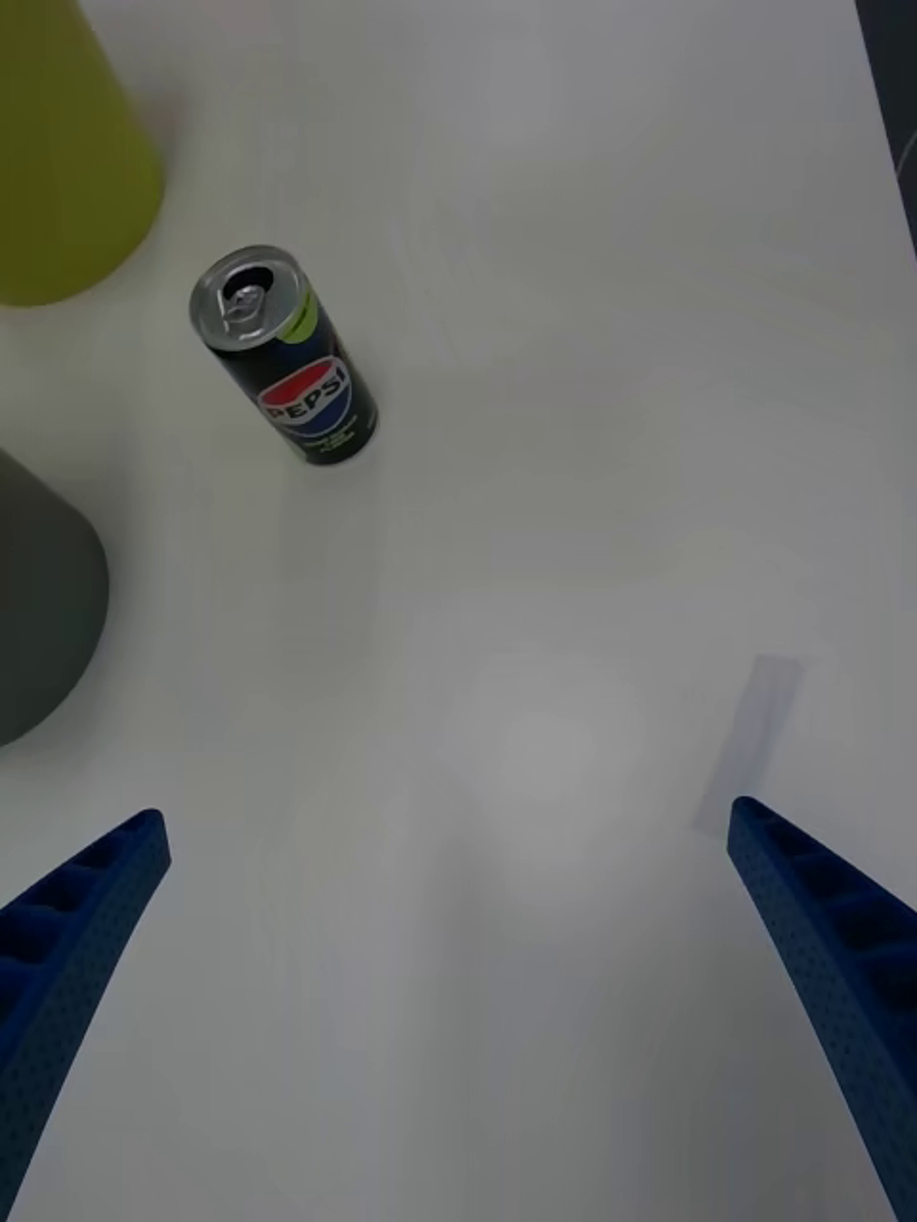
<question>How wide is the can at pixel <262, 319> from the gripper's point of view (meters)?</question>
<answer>Approximately 0.047 m.</answer>
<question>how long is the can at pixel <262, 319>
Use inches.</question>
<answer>I'd put the can at pixel <262, 319> at 4.3 in.</answer>
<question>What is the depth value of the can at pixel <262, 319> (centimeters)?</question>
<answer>Its depth is about 30.9 cm.</answer>
